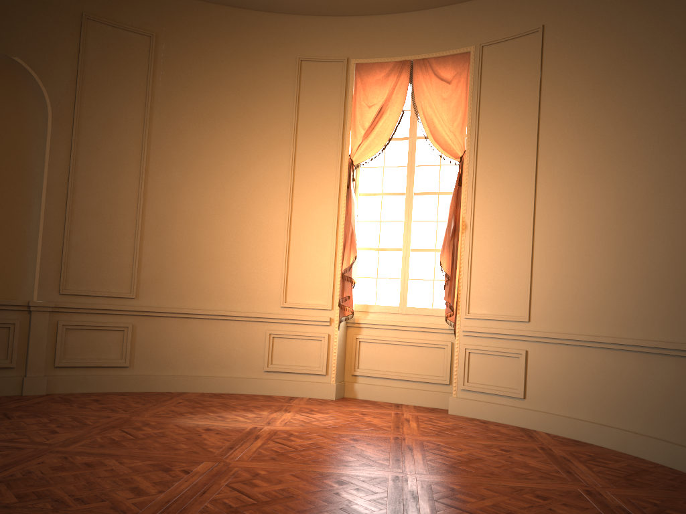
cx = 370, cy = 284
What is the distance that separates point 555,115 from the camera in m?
5.47

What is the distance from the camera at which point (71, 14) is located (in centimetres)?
586

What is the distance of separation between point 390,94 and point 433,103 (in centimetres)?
49

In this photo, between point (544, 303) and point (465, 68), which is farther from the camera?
point (465, 68)

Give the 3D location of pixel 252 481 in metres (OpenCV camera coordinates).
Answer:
(-0.65, 1.10, 3.30)

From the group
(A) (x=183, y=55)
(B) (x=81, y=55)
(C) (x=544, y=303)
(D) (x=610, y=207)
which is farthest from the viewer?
(A) (x=183, y=55)

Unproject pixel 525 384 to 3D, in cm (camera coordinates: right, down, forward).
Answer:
(143, 93, 549)

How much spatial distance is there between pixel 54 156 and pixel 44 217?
0.60 metres

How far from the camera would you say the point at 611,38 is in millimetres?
5051

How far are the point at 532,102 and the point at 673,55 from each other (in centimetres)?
138

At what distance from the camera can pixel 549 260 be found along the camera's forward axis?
5400 millimetres

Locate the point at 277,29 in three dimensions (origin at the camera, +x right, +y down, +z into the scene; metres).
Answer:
(-1.04, -2.86, 6.67)

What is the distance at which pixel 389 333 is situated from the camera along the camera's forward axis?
654 centimetres

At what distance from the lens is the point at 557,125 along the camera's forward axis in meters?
5.45

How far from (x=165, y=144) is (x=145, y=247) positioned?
44.0 inches

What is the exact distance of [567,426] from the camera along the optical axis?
5.09 m

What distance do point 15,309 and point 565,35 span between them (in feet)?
18.7

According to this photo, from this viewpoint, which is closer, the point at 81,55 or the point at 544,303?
the point at 544,303

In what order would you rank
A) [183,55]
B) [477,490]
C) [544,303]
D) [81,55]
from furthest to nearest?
[183,55] → [81,55] → [544,303] → [477,490]

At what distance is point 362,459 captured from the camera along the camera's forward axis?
3937mm

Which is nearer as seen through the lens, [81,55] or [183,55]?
[81,55]

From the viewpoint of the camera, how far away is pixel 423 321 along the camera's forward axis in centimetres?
638

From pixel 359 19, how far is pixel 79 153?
3305 millimetres
